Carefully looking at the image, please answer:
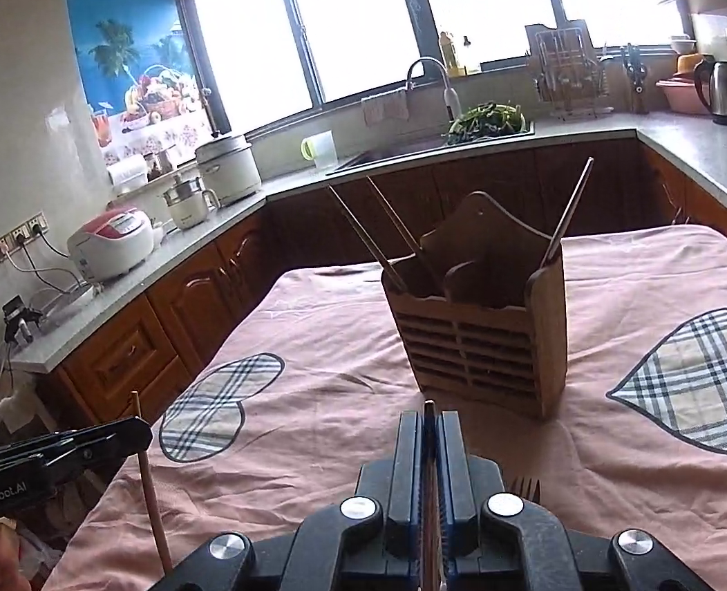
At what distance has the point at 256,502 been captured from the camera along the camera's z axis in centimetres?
34.9

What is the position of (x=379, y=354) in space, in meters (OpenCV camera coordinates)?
(0.019, 0.070, 0.502)

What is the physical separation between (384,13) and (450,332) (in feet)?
6.833

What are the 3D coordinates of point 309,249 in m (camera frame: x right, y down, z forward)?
(-0.226, -0.190, 1.746)

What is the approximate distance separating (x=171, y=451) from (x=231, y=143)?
1592 millimetres

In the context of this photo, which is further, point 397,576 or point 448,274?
point 448,274

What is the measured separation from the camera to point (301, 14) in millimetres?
1963

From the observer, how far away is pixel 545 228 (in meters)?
1.356

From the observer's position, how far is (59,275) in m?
1.297

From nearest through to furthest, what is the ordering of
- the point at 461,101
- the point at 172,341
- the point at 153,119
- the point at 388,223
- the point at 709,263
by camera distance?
the point at 709,263 → the point at 172,341 → the point at 388,223 → the point at 461,101 → the point at 153,119

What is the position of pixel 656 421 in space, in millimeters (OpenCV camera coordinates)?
(239, 104, 278)

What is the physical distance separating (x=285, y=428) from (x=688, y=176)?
2.985ft

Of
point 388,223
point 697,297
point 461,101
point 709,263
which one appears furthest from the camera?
point 461,101

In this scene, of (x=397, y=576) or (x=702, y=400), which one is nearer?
(x=397, y=576)

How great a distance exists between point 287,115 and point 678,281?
2271 mm

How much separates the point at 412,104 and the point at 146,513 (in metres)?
1.858

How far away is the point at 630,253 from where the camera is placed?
524 millimetres

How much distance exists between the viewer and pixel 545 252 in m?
0.321

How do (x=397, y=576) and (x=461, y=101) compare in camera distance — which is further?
(x=461, y=101)

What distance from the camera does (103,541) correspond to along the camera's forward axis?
0.344 metres

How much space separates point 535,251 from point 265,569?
0.320 meters

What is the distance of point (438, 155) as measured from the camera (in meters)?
1.365

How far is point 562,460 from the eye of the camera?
0.288 m
